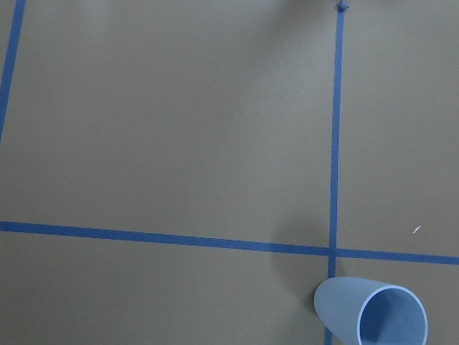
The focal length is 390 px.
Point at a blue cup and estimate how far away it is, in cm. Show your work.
Position in the image: (380, 302)
Endpoints: (316, 311), (424, 311)
Size in the image = 424 - 316 = 108 px
True size ≈ 11.0 cm
Depth = focal length × true size / size in the image = 390 × 11.0 / 108 = 39.7 cm
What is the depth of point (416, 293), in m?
0.493
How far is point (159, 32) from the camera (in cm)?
46.6
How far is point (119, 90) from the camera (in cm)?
44.6
